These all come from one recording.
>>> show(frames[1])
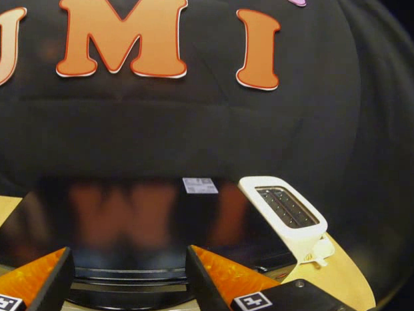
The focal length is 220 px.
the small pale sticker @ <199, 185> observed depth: 12.1 inches
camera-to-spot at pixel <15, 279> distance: 2.4 inches
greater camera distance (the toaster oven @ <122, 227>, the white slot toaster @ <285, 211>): the white slot toaster
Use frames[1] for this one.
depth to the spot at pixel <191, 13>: 18.6 inches
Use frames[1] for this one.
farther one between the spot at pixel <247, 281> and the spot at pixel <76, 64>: the spot at pixel <76, 64>
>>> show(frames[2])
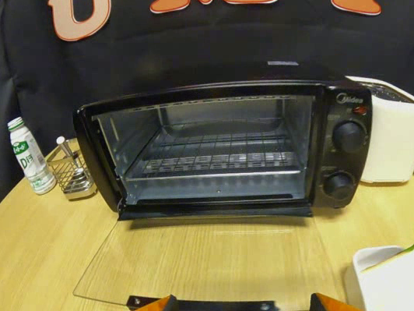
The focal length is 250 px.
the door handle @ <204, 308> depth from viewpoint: 6.9 inches
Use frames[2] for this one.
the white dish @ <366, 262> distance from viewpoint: 7.6 inches
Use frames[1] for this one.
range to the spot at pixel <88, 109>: 19.4 inches
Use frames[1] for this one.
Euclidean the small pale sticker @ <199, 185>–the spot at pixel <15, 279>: 10.2 inches
